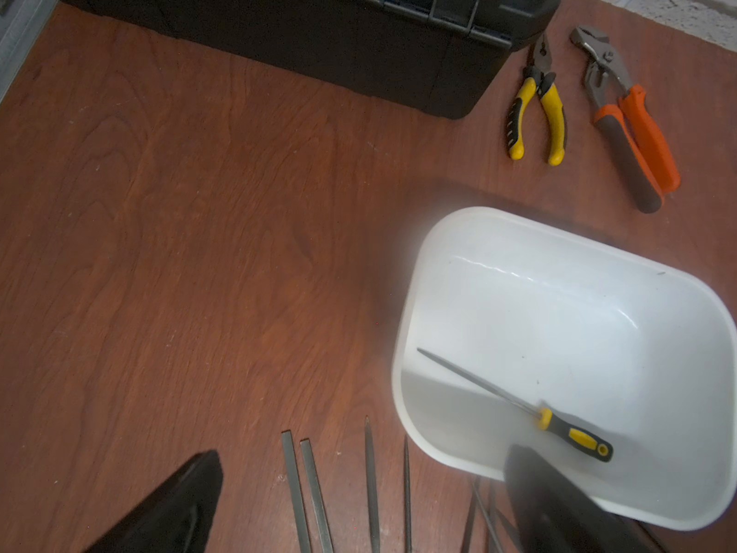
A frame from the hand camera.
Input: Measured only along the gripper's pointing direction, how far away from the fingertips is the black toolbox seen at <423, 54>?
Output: 225 mm.
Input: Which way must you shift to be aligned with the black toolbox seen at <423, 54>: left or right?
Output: Right.
